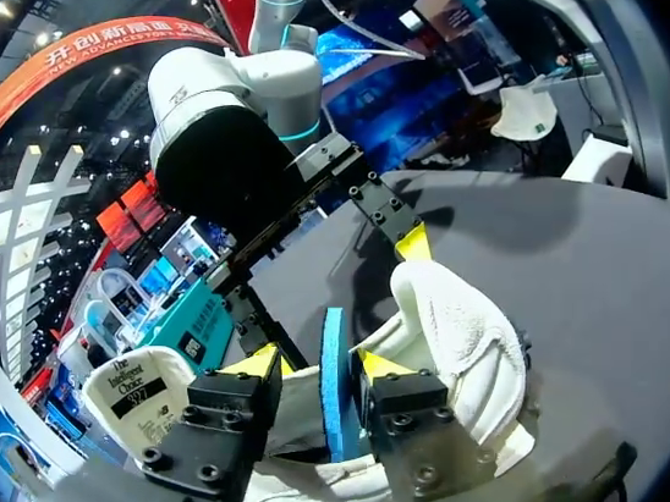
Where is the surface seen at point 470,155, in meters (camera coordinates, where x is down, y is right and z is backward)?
(-1.083, 1.529, -2.506)

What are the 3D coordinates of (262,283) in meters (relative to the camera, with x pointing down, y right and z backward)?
(0.099, -0.219, -0.754)

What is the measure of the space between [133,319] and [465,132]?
22.383 ft

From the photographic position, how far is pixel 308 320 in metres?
0.383

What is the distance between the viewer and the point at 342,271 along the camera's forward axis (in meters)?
0.449

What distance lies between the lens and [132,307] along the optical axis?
422.4 cm

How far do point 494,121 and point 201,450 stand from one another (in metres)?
3.763

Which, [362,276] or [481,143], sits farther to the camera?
[481,143]

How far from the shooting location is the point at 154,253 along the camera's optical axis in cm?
486.7

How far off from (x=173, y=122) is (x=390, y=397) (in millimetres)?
144

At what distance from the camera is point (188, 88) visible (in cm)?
15.9

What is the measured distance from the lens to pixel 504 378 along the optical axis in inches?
2.86

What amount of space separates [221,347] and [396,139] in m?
2.685

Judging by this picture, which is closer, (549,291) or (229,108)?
(229,108)

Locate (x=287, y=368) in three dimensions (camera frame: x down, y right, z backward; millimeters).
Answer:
(67, -27, -137)

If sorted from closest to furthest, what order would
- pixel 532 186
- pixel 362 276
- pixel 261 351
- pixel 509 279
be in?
pixel 261 351, pixel 509 279, pixel 532 186, pixel 362 276

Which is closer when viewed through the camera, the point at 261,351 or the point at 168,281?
the point at 261,351

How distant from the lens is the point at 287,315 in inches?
17.71

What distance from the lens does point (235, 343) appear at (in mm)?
494

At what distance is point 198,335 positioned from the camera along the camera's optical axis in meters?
0.449

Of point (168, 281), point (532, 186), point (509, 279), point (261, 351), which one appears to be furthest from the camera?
point (168, 281)

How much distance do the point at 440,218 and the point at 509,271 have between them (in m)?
0.183

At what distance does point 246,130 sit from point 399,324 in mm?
125
